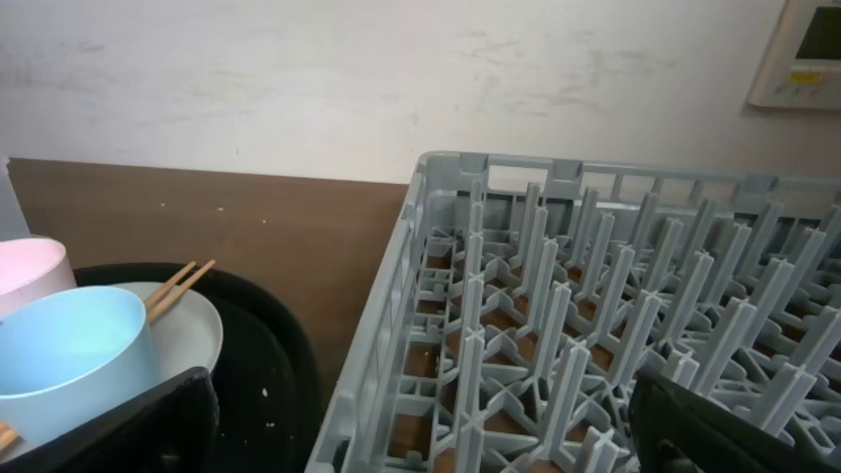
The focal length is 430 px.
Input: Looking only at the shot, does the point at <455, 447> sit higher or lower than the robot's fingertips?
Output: lower
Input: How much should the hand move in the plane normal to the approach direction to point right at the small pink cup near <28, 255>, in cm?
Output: left: 26.9; down: 6.2
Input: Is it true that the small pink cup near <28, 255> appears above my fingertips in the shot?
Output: yes
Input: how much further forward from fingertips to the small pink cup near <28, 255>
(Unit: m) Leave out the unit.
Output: 0.185
